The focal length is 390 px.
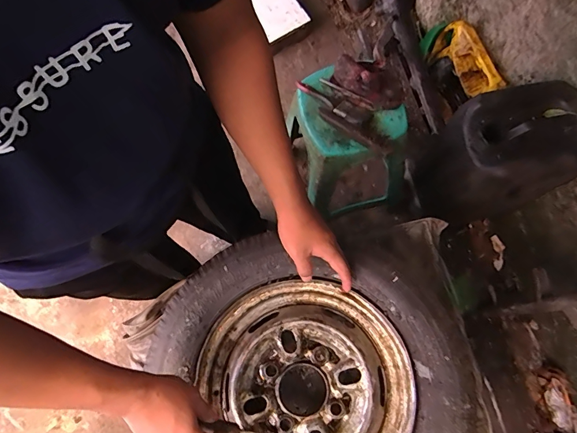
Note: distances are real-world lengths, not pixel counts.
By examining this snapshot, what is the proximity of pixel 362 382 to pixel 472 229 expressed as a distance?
2.860 feet

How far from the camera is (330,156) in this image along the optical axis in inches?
35.68

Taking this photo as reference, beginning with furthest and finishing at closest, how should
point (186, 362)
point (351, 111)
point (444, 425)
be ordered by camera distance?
point (351, 111) → point (186, 362) → point (444, 425)

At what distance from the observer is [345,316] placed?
62.9 cm

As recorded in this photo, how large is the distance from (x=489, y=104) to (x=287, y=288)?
0.631 meters

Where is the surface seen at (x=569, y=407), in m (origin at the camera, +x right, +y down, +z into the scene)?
(0.793, 0.540, 1.056)

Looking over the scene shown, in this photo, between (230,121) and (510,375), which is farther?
(510,375)

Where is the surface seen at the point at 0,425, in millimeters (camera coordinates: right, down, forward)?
(-897, 655, 1222)

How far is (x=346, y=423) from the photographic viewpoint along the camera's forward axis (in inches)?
22.34

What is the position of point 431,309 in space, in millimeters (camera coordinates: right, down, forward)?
(219, 142, 581)

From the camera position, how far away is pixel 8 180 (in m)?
0.246

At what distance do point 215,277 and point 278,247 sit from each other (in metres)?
0.111

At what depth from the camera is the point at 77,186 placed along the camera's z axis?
29.1 cm

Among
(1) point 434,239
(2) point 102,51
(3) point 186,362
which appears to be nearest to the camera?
(2) point 102,51

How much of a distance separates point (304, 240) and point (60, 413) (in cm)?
116.4

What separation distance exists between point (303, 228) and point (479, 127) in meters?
0.549

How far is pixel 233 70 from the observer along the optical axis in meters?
0.404

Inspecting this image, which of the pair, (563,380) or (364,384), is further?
(563,380)

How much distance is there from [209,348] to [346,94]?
65.5cm

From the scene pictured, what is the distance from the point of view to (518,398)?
1.025 m

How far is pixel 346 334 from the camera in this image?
1.928ft

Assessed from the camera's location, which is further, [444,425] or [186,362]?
[186,362]

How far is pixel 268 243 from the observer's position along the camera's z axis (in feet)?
2.088
